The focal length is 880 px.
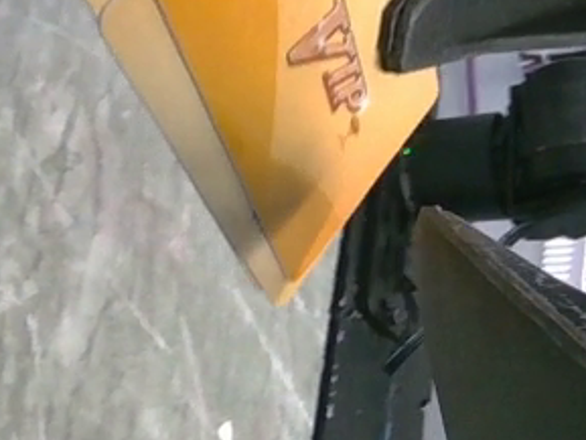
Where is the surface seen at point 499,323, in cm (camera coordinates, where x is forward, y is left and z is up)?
(11.1, -2.5, -1.2)

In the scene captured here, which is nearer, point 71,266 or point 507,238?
point 71,266

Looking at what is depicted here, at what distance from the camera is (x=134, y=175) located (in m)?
0.327

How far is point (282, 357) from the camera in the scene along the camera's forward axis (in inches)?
16.26

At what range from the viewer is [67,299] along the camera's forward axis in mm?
292

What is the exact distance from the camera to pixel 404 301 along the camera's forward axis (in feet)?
1.660

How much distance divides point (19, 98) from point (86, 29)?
1.76 inches

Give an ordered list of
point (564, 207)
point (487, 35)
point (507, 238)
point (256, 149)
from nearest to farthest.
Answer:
point (256, 149), point (487, 35), point (564, 207), point (507, 238)

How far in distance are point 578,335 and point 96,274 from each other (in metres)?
0.232

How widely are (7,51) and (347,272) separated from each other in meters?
0.246

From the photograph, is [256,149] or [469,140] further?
[469,140]

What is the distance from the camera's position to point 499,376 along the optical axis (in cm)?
11.1

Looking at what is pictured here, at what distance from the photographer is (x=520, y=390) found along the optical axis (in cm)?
10.4

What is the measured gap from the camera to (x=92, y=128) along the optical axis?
30.7 cm

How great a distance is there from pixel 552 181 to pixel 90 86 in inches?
10.07

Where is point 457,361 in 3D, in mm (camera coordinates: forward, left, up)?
(130, -23, -20)

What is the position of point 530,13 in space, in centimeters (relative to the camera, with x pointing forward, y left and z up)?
(18.6, -5.0, 4.4)

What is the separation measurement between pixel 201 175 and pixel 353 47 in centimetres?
3.8

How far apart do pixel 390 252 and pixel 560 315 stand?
399mm

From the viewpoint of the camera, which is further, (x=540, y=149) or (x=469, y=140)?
(x=469, y=140)

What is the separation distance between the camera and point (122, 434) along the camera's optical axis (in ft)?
1.028

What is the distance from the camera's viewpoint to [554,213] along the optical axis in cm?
46.4

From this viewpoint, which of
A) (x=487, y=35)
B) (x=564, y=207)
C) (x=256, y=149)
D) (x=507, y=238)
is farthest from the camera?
(x=507, y=238)
